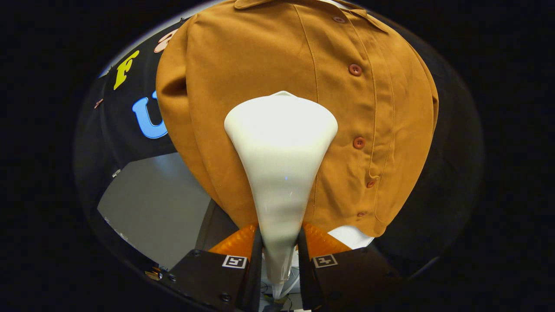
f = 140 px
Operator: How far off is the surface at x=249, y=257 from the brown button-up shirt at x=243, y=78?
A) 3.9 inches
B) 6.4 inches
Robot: B) 6.4 inches
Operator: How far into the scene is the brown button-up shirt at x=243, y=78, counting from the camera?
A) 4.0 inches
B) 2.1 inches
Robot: A) 4.0 inches
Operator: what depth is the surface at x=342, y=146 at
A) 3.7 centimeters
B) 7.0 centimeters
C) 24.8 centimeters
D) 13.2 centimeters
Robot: D) 13.2 centimeters
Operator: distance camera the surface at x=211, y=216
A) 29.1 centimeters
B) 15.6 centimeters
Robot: B) 15.6 centimeters
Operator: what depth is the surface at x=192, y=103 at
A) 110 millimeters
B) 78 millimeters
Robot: A) 110 millimeters
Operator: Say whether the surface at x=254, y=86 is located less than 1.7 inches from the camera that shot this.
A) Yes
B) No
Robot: B) No
